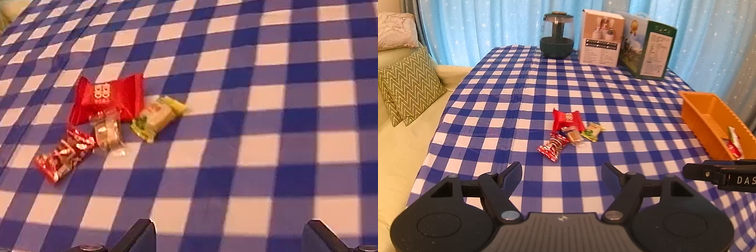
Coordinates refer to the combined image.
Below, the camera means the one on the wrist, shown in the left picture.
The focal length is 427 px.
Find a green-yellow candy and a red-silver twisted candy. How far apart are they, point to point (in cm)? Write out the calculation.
Green-yellow candy: pixel (157, 119), depth ~ 33.4 cm
Red-silver twisted candy: pixel (64, 157), depth ~ 33.0 cm
Gap in the image plane ~ 8.4 cm
Depth gap = 33.4 - 33.0 = 0.4 cm
Total distance = sqrt(gap in the image plane**2 + depth gap**2) = sqrt(8.4**2 + 0.4**2) = 8.4 cm
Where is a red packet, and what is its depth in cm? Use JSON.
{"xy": [108, 97], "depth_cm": 35.0}
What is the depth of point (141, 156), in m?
0.324
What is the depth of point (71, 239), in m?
0.284
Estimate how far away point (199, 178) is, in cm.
29.3
